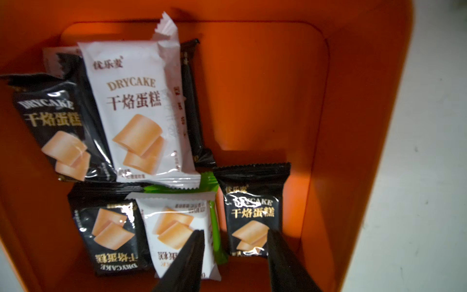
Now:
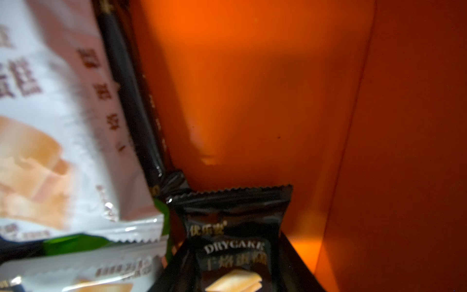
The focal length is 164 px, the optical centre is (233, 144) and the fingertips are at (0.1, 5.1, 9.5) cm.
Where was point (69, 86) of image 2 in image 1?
[172, 103]
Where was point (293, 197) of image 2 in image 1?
[291, 171]
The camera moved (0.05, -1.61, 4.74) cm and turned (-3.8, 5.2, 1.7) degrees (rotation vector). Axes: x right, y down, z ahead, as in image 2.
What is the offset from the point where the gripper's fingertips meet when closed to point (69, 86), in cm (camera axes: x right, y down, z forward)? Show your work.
In image 1: (172, 103)
Lens distortion: small
Without the rotation = (172, 103) rotated by (3.8, -5.2, -1.7) degrees = (152, 91)
Shift in x = 152 - 69 = 83 px
Pixels from centre = 152 - 233 = -81 px
Depth = (focal length × move right - pixels from centre × move ahead) / shift = (164 × 0.05 - (-81) × 4.74) / 83 = (8.2 - (-383.94)) / 83 = 392.14 / 83 = 4.7 cm
Right of the camera = (x - centre x) × depth / focal length = (69 - 233) × 4.7 / 164 = -4.7 cm
Down from the camera = (y - centre y) × depth / focal length = (86 - 144) × 4.7 / 164 = -1.7 cm
Offset = (right, down, depth) - fingertips = (-4.7, -1.7, 4.7) - (0.1, 5.1, 9.5) = (-4.8, -6.8, -4.8) cm
Is that point where the fingertips would close? no
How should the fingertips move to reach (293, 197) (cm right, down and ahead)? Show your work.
In image 1: (291, 171)
Lens distortion: small
Without the rotation = (291, 171) rotated by (3.8, -5.2, -1.7) degrees = (275, 158)
Shift in y = 158 - 197 = -39 px
Pixels from centre = 158 - 144 = 14 px
Depth = (focal length × move down - pixels from centre × move ahead) / shift = (164 × (-1.61) - 14 × 4.74) / (-39) = (-264.04 - 66.36) / (-39) = -330.4 / (-39) = 8.5 cm
Right of the camera ≈ 3.1 cm
Down from the camera ≈ 2.5 cm
Offset = (right, down, depth) - fingertips = (3.1, 2.5, 8.5) - (0.1, 5.1, 9.5) = (3.0, -2.6, -1.0) cm
Is that point where the fingertips would close? no
